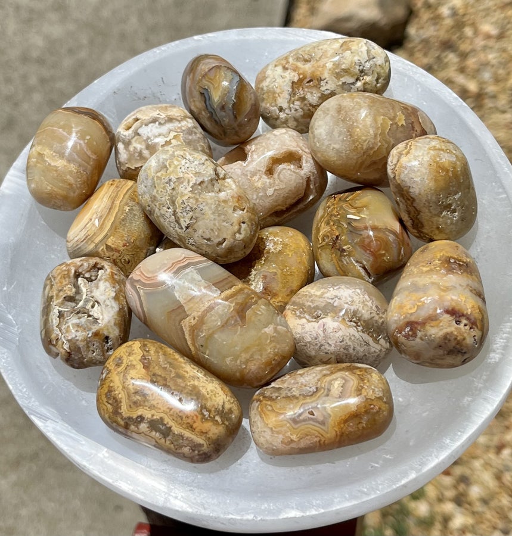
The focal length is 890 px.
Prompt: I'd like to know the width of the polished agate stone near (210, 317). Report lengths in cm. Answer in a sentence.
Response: The polished agate stone near (210, 317) is roughly 2 cm across.

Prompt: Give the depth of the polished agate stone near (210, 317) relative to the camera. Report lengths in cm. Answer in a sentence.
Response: The distance between the lens and the polished agate stone near (210, 317) is 21 cm.

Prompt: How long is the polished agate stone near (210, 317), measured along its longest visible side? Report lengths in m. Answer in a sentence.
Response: End to end, the polished agate stone near (210, 317) spans about 0.04 m.

